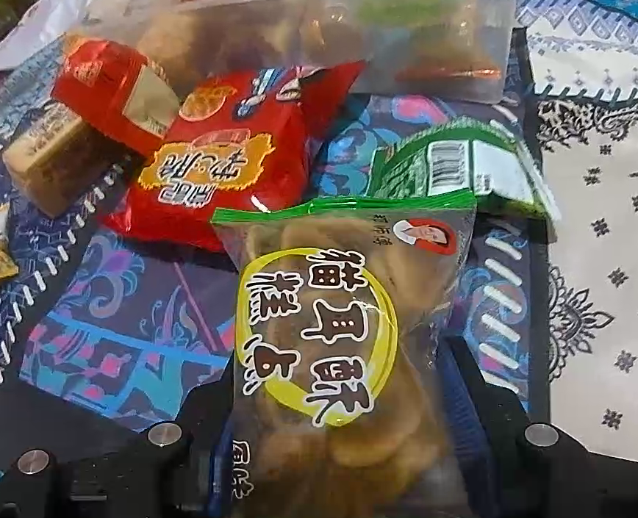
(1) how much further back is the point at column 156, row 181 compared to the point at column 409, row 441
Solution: roughly 10.1 centimeters
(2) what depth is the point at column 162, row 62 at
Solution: roughly 23.4 centimeters
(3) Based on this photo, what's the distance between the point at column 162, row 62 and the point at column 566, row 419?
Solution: roughly 25.8 centimeters
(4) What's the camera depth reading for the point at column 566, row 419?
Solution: roughly 11.7 centimeters
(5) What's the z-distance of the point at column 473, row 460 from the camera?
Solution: roughly 7.5 centimeters
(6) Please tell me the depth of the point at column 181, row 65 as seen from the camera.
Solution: roughly 23.3 centimeters
